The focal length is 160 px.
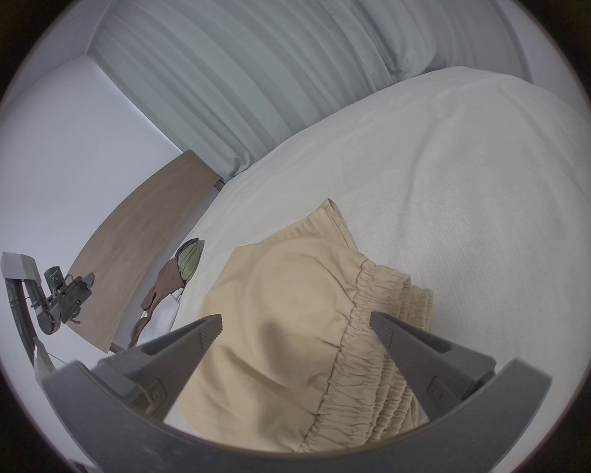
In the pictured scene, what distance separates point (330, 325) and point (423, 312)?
6.6 cm

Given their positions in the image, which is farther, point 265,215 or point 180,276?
point 180,276

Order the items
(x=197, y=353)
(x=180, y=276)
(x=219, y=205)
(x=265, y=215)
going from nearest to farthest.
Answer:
(x=197, y=353) < (x=265, y=215) < (x=180, y=276) < (x=219, y=205)

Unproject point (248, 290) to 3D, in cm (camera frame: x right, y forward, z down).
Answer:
(-5.0, 16.1, 5.6)

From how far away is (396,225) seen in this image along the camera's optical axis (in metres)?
0.13

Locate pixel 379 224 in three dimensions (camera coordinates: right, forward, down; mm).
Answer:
(85, 148, -13)

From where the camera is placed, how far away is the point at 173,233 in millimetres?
903

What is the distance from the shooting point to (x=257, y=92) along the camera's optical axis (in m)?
0.80

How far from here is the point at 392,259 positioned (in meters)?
0.12

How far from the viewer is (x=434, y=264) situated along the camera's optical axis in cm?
9.4

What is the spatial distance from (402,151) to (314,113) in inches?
37.60

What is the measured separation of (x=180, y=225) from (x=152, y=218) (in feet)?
0.64

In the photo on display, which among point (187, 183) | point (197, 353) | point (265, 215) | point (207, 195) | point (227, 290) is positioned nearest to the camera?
point (197, 353)

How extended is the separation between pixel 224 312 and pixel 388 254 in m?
0.18

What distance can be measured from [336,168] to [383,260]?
8.65 inches

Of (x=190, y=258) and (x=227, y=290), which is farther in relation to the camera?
(x=190, y=258)

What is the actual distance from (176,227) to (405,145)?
1217 millimetres

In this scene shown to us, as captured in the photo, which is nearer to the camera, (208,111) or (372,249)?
(372,249)

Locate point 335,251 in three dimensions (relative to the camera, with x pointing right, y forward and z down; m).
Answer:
(0.034, 0.133, 0.012)

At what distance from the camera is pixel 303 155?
484 mm

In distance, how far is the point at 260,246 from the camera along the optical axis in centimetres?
20.8

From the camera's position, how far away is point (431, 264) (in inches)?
3.77

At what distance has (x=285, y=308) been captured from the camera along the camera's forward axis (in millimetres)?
128
